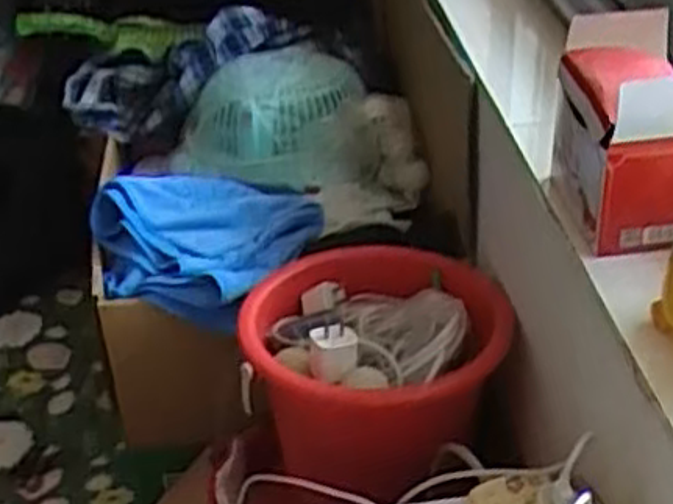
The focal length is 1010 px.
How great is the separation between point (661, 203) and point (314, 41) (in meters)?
0.77

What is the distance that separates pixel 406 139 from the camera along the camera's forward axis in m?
1.12

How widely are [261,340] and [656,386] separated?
1.181 feet

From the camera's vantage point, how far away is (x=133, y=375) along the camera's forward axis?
99.7 centimetres

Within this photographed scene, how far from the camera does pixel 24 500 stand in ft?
3.58

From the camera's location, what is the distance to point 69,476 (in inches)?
43.92

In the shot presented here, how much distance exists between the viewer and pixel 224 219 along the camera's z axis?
0.98 m

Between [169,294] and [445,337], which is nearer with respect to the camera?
[445,337]

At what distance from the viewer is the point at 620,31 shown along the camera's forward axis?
2.289 ft

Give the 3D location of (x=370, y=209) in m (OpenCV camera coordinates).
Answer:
(0.036, -0.044, 1.049)

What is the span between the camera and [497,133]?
817mm

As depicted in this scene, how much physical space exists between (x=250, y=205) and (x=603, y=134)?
0.45m

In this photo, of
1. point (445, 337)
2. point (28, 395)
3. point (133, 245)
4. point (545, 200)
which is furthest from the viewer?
point (28, 395)

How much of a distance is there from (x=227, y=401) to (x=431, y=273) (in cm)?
23.9

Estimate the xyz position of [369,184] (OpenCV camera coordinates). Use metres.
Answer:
(0.035, -0.071, 1.079)

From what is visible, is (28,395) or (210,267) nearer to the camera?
(210,267)

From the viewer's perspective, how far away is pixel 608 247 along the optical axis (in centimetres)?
61.9

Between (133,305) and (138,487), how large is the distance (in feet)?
0.87

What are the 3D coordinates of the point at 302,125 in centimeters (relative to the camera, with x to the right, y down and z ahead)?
(-3.6, -13.4, 108.2)

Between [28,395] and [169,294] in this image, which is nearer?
[169,294]

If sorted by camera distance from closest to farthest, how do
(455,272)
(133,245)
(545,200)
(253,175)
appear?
(545,200)
(455,272)
(133,245)
(253,175)

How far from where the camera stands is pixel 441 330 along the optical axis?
2.526 ft

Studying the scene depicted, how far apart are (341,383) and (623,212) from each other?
25.6 centimetres
